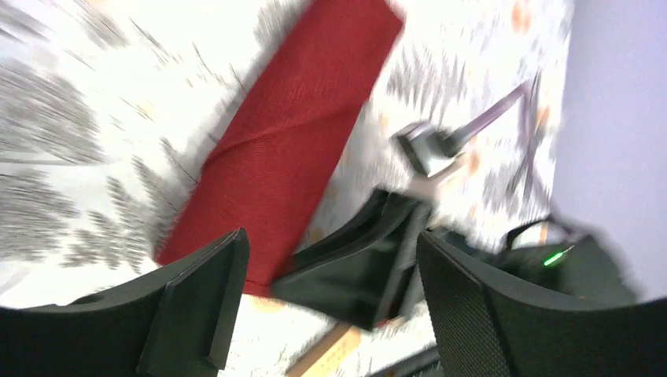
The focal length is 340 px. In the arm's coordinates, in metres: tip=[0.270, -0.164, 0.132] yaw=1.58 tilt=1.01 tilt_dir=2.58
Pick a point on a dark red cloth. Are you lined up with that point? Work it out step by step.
Dark red cloth: at (271, 161)
Spot straight below the gripper: (238, 212)
Gap right in the image ~ 0.023 m
Gap up in the image ~ 0.033 m
Image right, in the arm's axes = (cos(yaw), sin(yaw)) = (cos(1.58), sin(1.58)) = (-0.009, 1.000)
Image up, in the arm's axes = (-sin(yaw), cos(yaw)) = (-1.000, -0.009)
Move = gap right * image right + gap up * image up = 0.023 * (-0.009, 1.000) + 0.033 * (-1.000, -0.009) = (-0.033, 0.023) m
Goal = tip + move = (0.270, -0.164) + (-0.033, 0.023) = (0.237, -0.141) m
Length of the move = sqrt((-0.033)**2 + 0.023**2) = 0.040 m
Lined up (within 0.02 m)? 0.040 >= 0.02, so no
